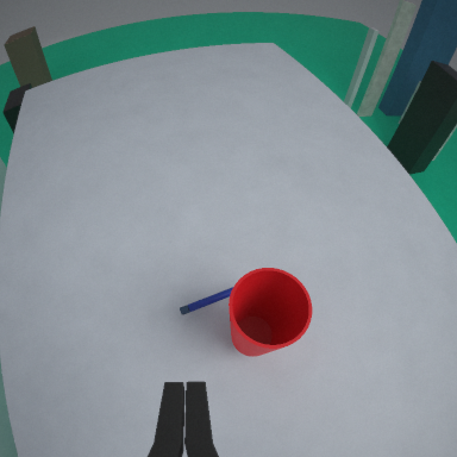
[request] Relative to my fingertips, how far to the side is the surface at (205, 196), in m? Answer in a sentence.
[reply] The left/right displacement of the surface at (205, 196) relative to the tool tip is 0.014 m right.
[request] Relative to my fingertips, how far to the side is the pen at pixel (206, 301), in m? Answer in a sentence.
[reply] The left/right displacement of the pen at pixel (206, 301) relative to the tool tip is 0.012 m right.
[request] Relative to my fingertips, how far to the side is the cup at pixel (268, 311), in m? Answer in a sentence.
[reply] The left/right displacement of the cup at pixel (268, 311) relative to the tool tip is 0.081 m right.
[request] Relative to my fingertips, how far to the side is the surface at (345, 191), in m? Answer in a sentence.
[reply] The left/right displacement of the surface at (345, 191) relative to the tool tip is 0.248 m right.
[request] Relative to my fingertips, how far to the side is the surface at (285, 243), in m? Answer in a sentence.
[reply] The left/right displacement of the surface at (285, 243) relative to the tool tip is 0.123 m right.
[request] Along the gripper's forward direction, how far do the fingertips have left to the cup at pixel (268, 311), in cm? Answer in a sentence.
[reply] Counting only the direction the gripper points, the cup at pixel (268, 311) is ahead of the jaw tips by 17.9 cm.
